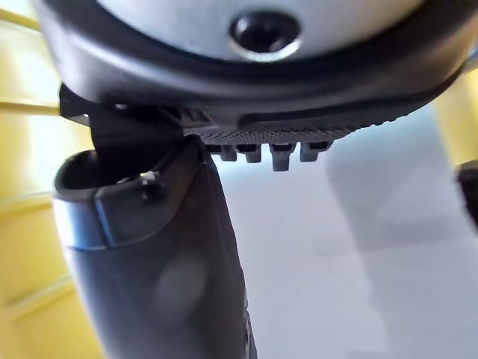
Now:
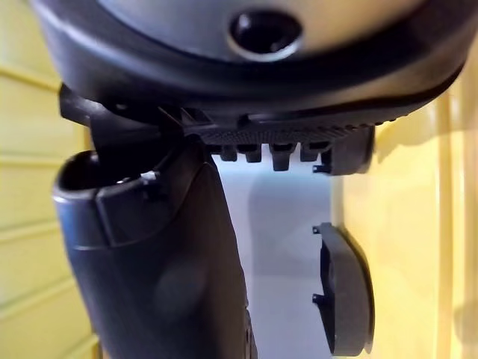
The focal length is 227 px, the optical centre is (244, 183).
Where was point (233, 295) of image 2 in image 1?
on the gripper
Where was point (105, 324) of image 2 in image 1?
on the gripper
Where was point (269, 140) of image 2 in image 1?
on the gripper
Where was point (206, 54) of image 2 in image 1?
moved
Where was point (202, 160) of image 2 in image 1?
on the gripper
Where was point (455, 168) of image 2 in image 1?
out of view
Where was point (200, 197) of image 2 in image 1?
on the gripper
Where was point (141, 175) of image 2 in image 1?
on the gripper
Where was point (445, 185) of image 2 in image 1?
out of view
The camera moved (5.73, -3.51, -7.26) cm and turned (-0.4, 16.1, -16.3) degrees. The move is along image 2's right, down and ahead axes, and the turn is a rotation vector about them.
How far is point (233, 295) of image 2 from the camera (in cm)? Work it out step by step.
Match in image 1: it moves with the camera, so can't triangulate
Depth by eye ≈ 8.0 cm
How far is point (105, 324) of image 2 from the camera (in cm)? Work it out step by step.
Match in image 1: it moves with the camera, so can't triangulate
Depth by eye ≈ 5.6 cm
